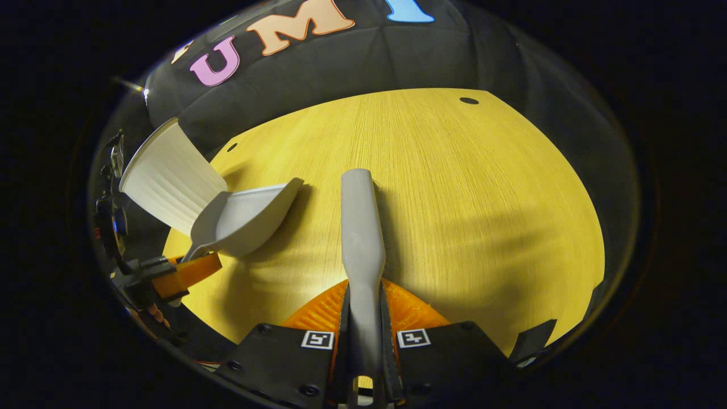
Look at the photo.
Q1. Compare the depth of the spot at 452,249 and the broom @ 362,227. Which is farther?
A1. It's the spot at 452,249.

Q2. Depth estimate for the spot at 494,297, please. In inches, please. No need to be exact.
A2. Around 5 inches.

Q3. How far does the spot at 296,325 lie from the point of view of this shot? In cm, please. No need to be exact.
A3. Depth: 8 centimeters.

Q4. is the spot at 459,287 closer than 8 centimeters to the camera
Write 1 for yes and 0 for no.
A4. 0

